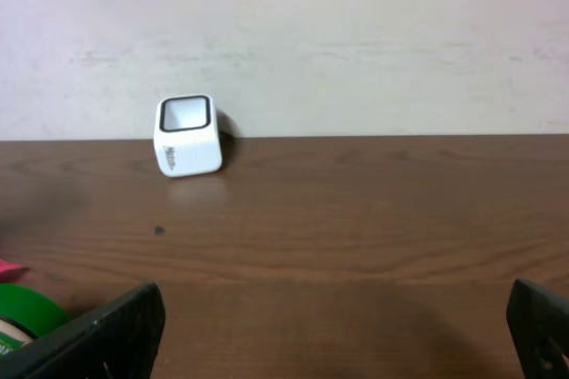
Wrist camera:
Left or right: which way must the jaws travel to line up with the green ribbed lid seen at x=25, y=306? Left.
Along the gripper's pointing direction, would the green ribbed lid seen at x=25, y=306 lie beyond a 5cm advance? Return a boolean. true
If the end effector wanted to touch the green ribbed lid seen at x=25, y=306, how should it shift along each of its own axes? Left 20.8cm; down 9.8cm; forward 10.3cm.
